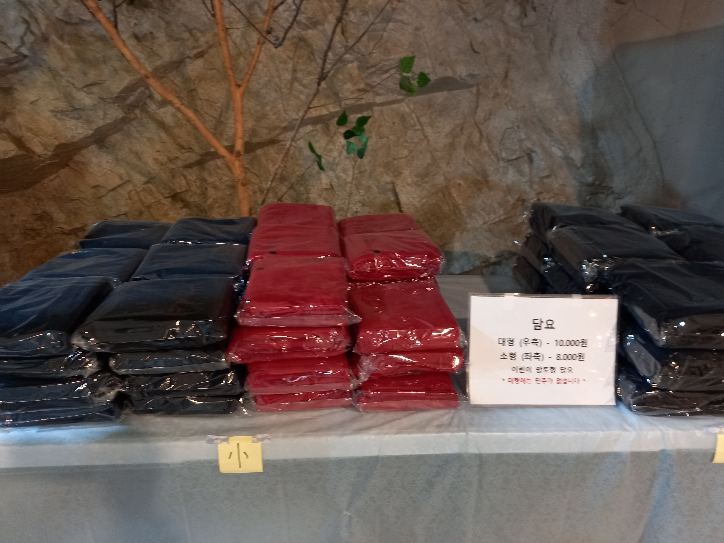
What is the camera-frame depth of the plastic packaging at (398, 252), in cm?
123.9
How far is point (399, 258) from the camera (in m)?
1.212
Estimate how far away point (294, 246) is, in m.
1.202
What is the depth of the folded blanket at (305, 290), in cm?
101.1
